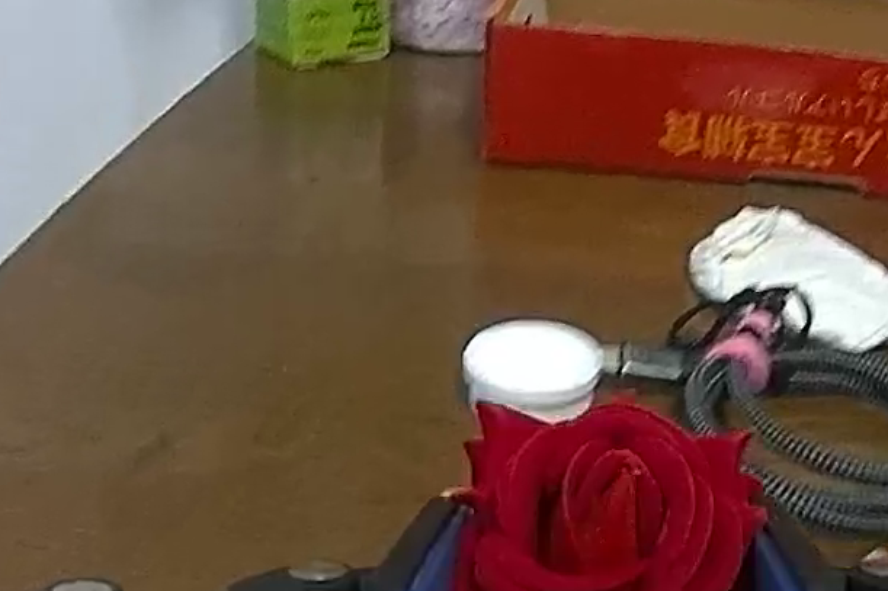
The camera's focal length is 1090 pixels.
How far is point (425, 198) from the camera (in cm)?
48.3
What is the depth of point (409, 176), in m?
0.509
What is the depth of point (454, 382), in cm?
34.0
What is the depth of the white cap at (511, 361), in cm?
32.6
